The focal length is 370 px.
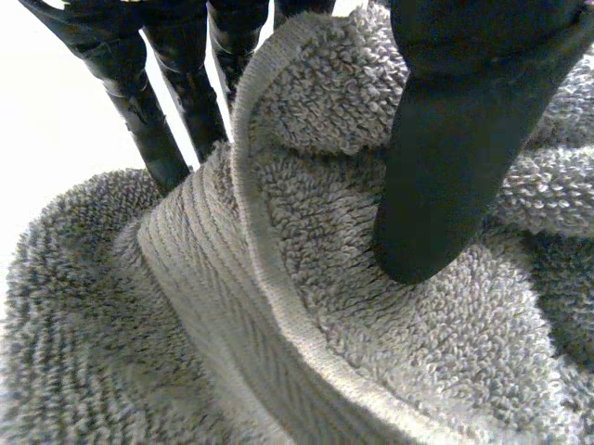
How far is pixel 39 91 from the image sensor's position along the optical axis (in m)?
0.52

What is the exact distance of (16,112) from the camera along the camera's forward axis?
0.41m

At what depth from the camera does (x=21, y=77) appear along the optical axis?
0.52 m
